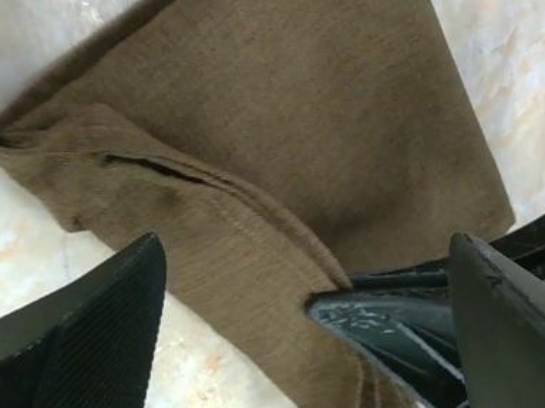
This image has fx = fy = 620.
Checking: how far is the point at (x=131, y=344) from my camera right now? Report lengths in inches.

4.8 in

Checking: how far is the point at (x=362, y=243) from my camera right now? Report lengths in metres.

0.325 m

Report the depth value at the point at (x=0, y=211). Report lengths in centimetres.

21.7 cm

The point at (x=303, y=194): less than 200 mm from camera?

no

